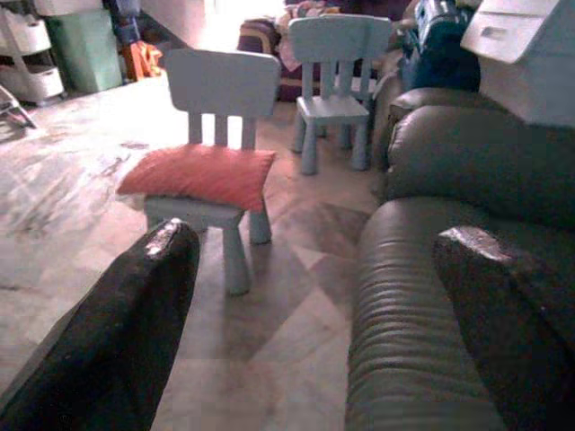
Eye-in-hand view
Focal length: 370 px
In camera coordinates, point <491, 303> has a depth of 7.7 cm.
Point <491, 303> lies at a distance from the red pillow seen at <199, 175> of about 99.0 cm.
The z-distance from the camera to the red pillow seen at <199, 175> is 101.5 cm.
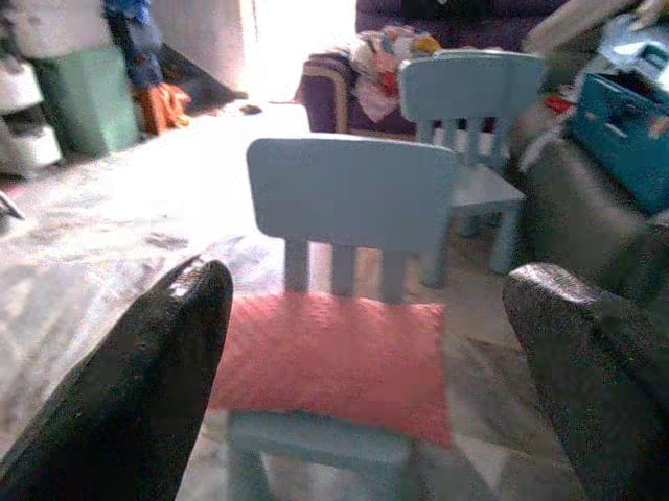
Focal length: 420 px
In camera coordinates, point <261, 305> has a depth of 76.1 cm.
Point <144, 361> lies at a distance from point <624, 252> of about 94.8 cm.
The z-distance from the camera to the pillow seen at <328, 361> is 65.0 cm.
